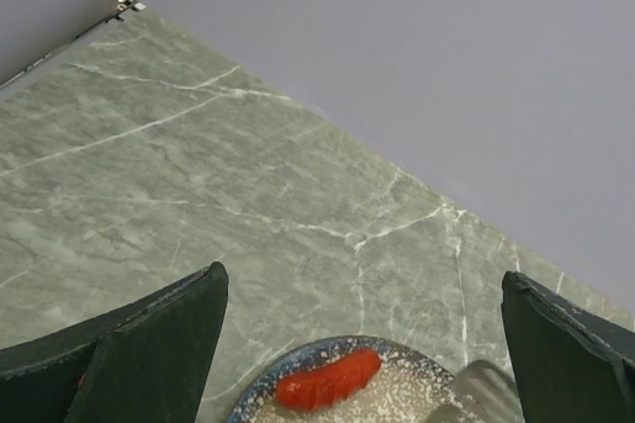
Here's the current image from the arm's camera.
- Looking at the picture, what's the actual width of the red sausage, in mm? Digits only.
= 27
- i need the depth for the red sausage
Report lengths in mm. Digits only.
= 346
